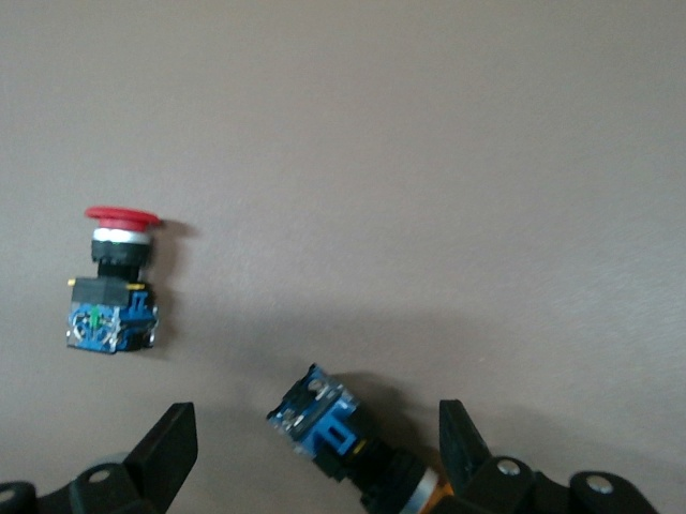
Q1. Using depth, how far is the point at (x=27, y=156) from the yellow button at (x=354, y=450) (centimetres)? Number only.
A1. 30.5

Q2. Looking at this photo, what's the depth of the point at (x=492, y=156) (centimetres)? Number only.
A2. 19.2

Q3. How far apart, point to point, are the point at (x=281, y=270) and the point at (x=108, y=451) (centimetres)? Number only.
A3. 14.8

